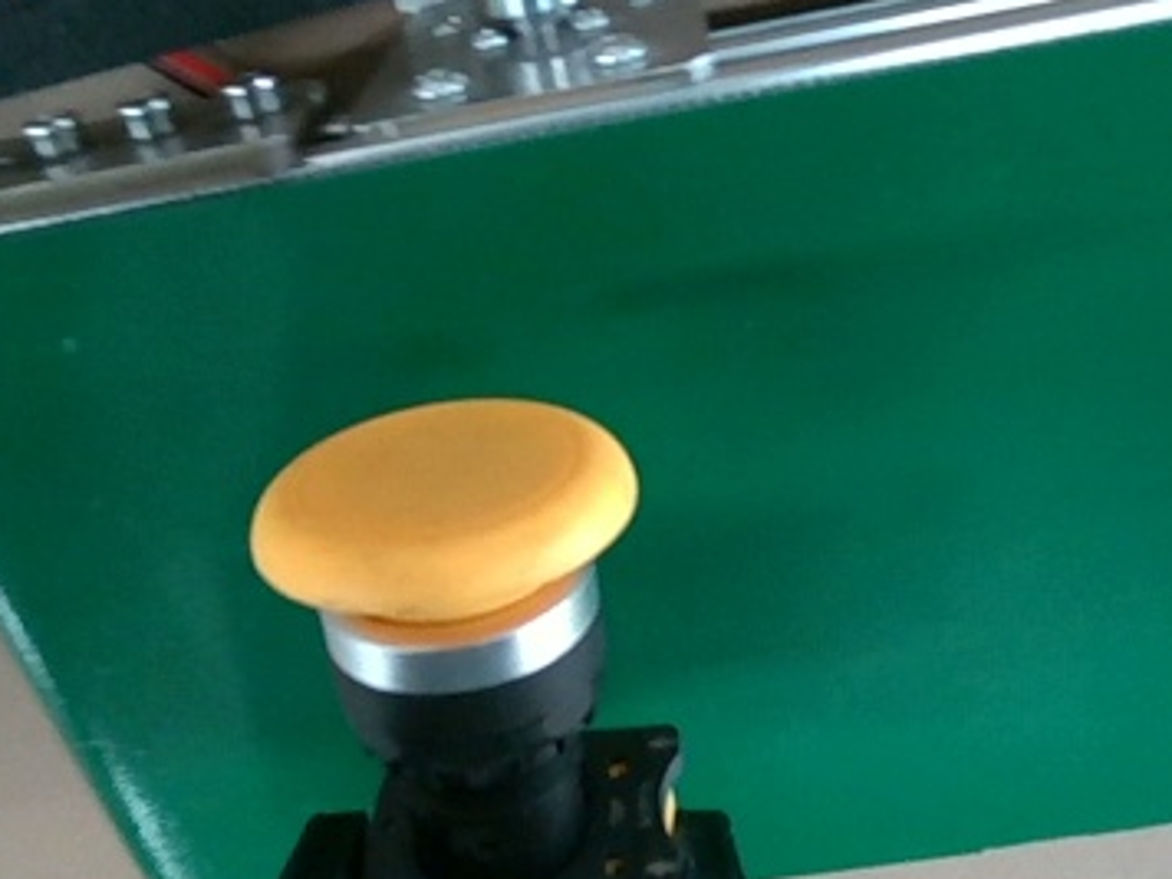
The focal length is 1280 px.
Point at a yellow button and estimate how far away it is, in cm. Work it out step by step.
Pixel: (446, 511)
Edges: (250, 540), (638, 484)
Apparent size = √((638 - 250)² + (540 - 484)²) = 392 px
True size ≈ 3.9 cm
Depth = focal length × true size / apparent size = 1280 × 3.9 / 392 = 12.7 cm
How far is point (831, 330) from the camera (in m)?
0.178
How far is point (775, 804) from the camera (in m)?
0.225
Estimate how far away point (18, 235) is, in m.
0.172
